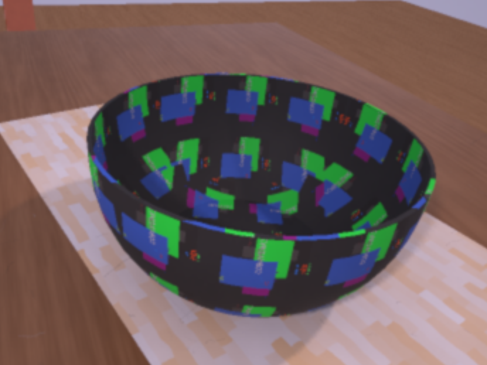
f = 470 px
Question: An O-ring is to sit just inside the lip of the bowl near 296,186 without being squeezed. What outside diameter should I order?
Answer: 20.4 cm

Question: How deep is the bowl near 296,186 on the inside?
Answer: 9.4 cm

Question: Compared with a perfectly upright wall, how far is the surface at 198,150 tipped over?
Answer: 29 degrees

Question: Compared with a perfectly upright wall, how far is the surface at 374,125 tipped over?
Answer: 2 degrees

